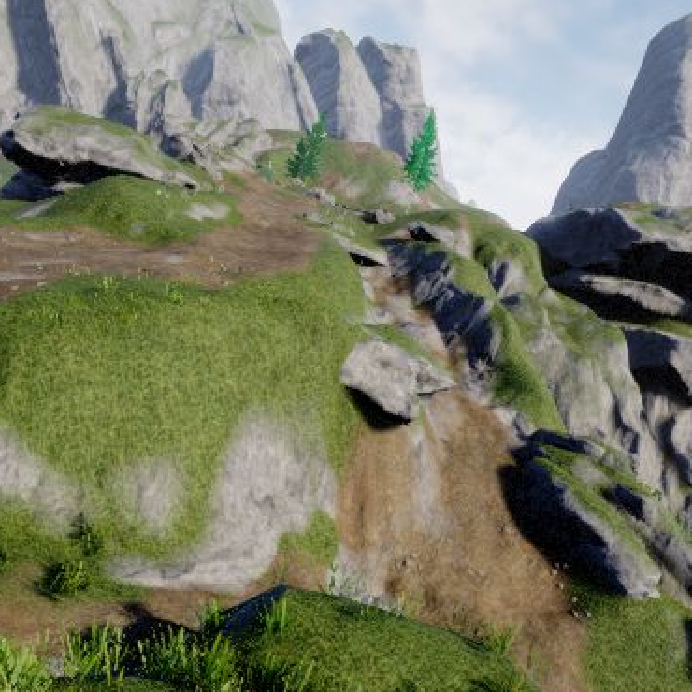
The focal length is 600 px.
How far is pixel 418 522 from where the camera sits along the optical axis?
21620 millimetres

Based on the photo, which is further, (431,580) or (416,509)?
(416,509)

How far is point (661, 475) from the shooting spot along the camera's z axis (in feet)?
161

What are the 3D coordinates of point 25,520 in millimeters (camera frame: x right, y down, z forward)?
(-7649, 4188, 14504)

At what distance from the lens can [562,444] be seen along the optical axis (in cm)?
2628

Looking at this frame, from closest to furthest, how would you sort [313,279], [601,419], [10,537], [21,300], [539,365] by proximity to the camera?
[10,537] → [21,300] → [313,279] → [601,419] → [539,365]

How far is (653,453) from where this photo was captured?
49700 mm

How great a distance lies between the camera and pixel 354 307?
1196 inches

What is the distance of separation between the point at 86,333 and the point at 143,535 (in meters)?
5.94

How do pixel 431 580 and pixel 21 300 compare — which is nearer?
pixel 21 300

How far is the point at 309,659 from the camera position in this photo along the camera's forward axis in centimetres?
941

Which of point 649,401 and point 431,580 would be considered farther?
point 649,401

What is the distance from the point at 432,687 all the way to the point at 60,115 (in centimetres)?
4730

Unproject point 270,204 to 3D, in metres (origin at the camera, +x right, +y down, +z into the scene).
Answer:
(-5.96, -11.22, 47.96)

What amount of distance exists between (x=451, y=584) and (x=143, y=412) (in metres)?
11.7

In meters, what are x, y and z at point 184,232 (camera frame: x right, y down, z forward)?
(-8.48, -5.95, 31.87)

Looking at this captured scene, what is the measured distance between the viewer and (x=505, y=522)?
23150 millimetres

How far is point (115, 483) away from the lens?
52.6 feet

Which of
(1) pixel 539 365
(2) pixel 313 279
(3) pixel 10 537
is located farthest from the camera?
(1) pixel 539 365

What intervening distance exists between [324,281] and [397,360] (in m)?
9.78

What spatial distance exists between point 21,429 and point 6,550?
10.4 ft

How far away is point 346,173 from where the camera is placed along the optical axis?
78.8m

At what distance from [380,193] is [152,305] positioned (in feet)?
206
